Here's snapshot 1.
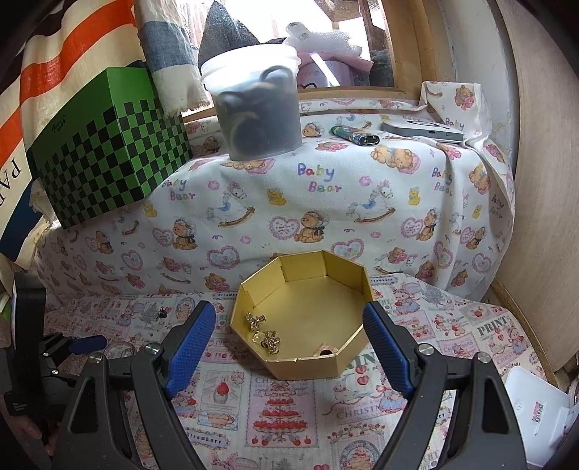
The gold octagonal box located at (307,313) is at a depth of eight inches.
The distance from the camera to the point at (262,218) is eight inches.
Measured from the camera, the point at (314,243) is nine inches away.
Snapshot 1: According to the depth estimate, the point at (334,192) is seven inches from the camera.
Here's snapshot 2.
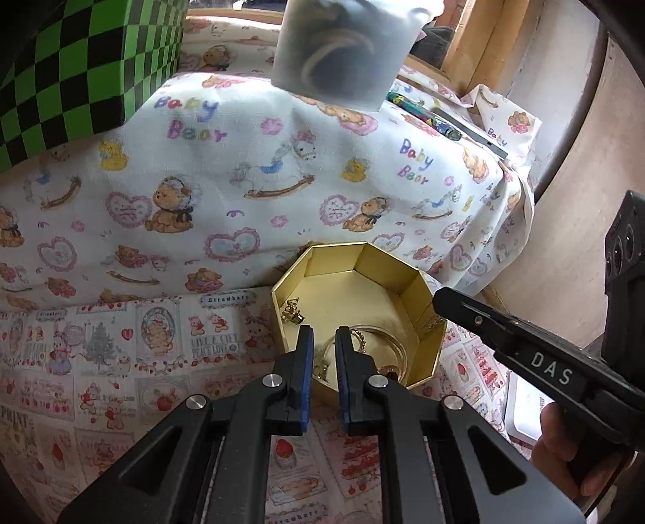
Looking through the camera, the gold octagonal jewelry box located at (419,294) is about eight inches away.
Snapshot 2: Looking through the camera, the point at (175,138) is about three inches away.
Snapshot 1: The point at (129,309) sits ten inches from the camera.
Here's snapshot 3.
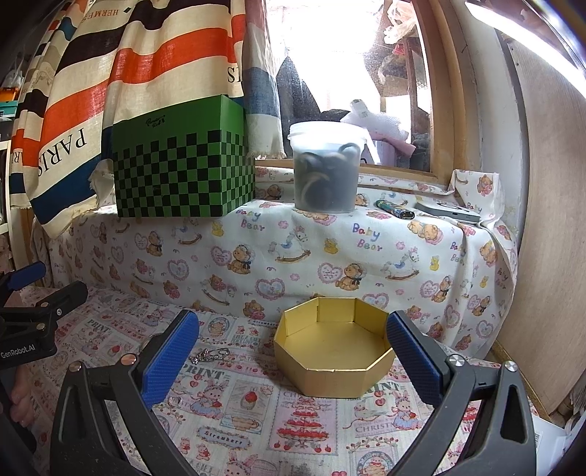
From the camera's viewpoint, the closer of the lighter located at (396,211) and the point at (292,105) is the lighter located at (396,211).
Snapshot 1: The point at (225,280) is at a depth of ten inches.
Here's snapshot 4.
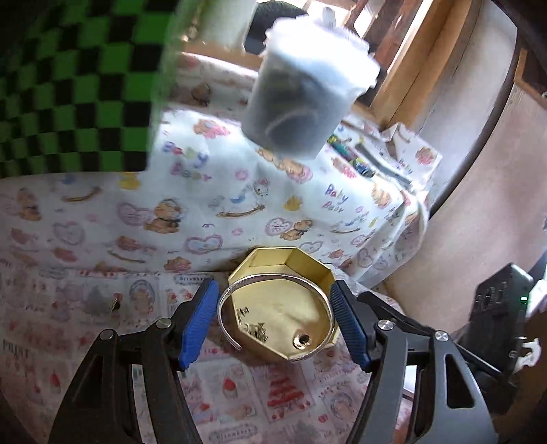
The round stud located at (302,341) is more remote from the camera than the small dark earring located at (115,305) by two inches.
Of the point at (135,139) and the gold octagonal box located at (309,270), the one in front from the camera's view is the point at (135,139).
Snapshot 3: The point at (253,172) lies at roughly thirteen inches from the camera.
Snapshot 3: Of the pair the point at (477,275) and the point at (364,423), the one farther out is the point at (477,275).
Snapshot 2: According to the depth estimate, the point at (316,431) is five inches from the camera.
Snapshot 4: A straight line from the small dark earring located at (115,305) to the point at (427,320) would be nineteen inches long.
